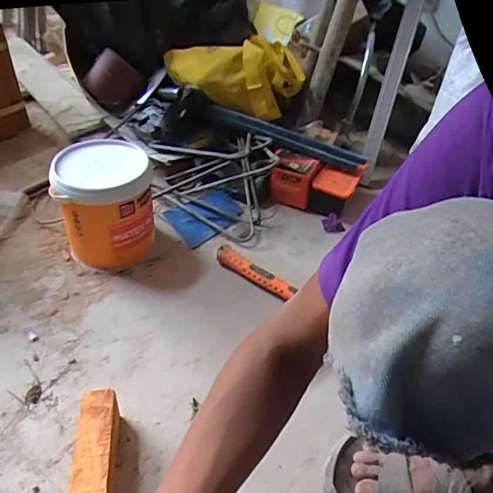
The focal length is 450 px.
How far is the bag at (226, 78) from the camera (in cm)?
96.9
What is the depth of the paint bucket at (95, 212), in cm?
77.6
